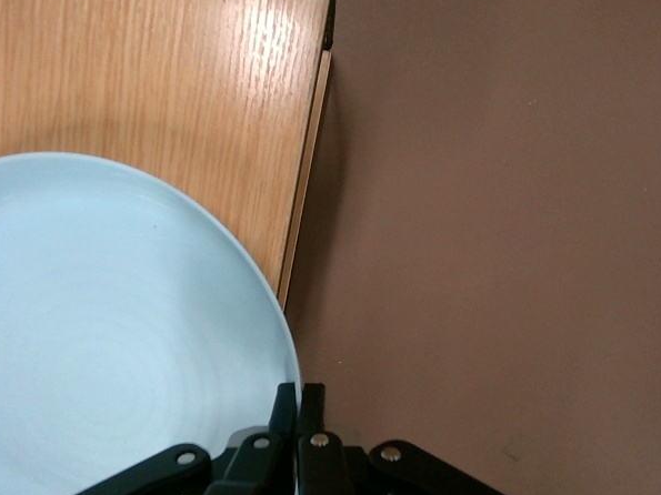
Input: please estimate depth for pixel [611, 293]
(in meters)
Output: 0.354 meters
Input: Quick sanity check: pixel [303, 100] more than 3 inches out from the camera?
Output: yes
